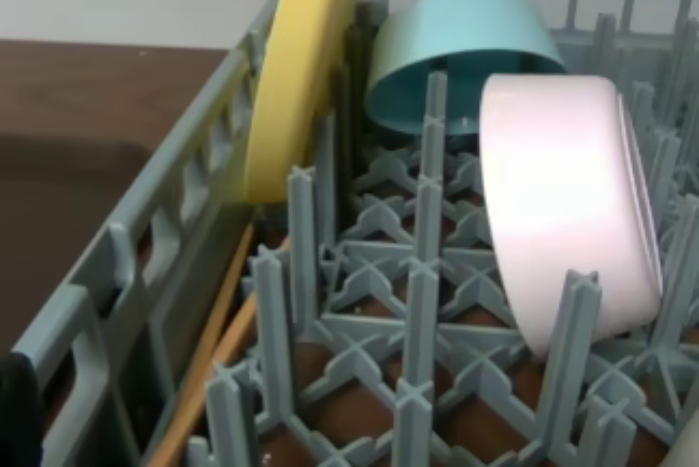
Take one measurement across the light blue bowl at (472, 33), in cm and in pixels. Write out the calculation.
Actual size ≈ 11.1 cm
Edges: (369, 113), (536, 10)
Size in pixels = √((536 - 369)² + (113 - 10)²) = 196 px
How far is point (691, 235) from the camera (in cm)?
27.8
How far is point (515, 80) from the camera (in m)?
0.290
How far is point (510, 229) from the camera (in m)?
0.240
